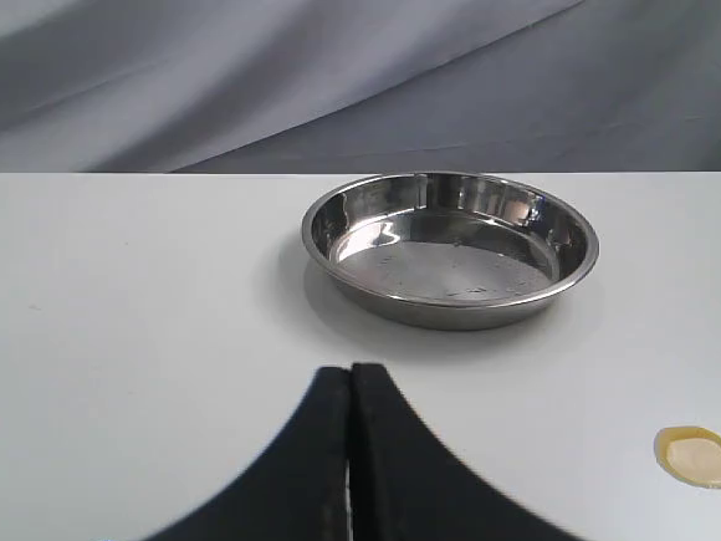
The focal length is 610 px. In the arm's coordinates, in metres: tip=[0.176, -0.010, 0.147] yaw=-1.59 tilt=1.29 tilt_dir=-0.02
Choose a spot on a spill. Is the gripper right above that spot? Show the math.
Spill: at (690, 453)
Spot straight below the gripper: below the image
Gap right in the image: about 0.193 m
Gap up in the image: about 0.140 m
Image right, in the arm's axes = (cos(yaw), sin(yaw)) = (cos(-1.59), sin(-1.59)) = (-0.019, -1.000)
Image up, in the arm's axes = (-sin(yaw), cos(yaw)) = (1.000, -0.019)
Move = gap right * image right + gap up * image up = 0.193 * (-0.019, -1.000) + 0.140 * (1.000, -0.019) = (0.136, -0.196) m
New position = tip + move = (0.176, -0.010) + (0.136, -0.196) = (0.312, -0.206) m
Distance to move = sqrt(0.136^2 + (-0.196)^2) = 0.239 m
Lined up (within 0.02 m)? 0.239 >= 0.02, so no
